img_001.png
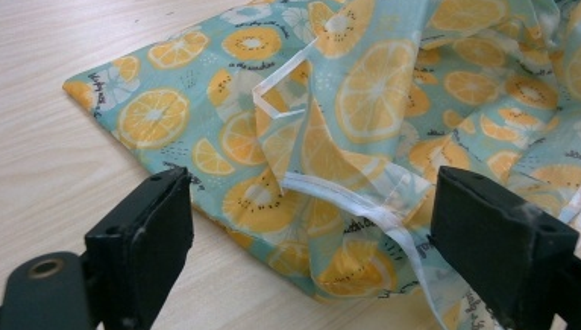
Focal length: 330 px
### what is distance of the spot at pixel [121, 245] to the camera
6.3 centimeters

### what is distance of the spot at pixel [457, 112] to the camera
27.3 centimeters

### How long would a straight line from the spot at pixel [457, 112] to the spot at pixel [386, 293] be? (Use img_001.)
19.0 centimeters

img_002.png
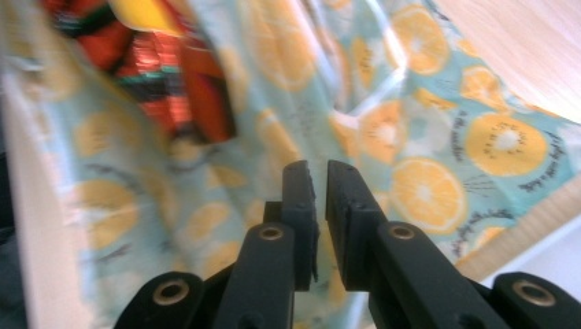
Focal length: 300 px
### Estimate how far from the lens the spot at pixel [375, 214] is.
7.6 centimeters

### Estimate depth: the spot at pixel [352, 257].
7.7 centimeters

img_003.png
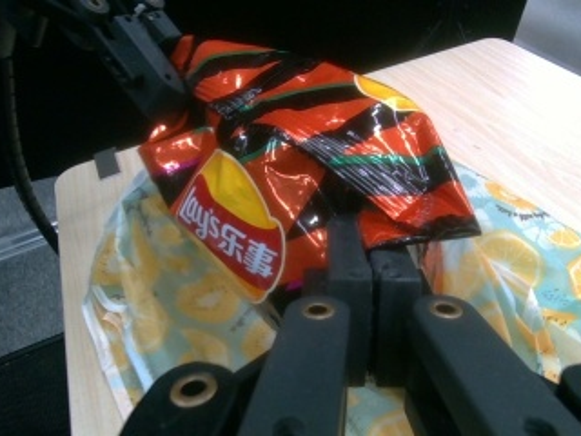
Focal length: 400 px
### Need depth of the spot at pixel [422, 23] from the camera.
128.2 centimeters

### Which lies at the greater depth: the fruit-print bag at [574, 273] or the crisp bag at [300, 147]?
The fruit-print bag

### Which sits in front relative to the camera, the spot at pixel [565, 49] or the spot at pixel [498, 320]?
The spot at pixel [498, 320]

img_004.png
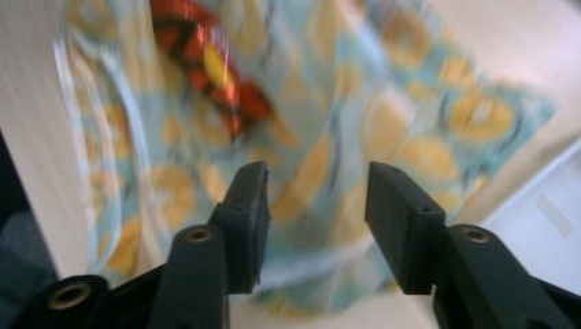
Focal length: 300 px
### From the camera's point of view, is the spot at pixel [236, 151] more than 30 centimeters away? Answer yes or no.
No

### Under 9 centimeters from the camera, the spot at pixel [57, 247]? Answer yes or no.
No

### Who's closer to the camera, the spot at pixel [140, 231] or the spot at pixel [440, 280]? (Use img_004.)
The spot at pixel [440, 280]

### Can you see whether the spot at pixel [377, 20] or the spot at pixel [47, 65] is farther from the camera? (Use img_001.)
The spot at pixel [47, 65]

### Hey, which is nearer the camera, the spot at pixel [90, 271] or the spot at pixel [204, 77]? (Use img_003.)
The spot at pixel [204, 77]

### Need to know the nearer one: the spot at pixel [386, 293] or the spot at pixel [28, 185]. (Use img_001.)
The spot at pixel [386, 293]

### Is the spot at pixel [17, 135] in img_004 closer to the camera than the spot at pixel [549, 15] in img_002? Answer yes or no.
Yes

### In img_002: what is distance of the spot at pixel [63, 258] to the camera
18.9 centimeters

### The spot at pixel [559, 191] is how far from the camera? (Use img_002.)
17.9 centimeters

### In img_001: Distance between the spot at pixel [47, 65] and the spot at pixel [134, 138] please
11.7 centimeters

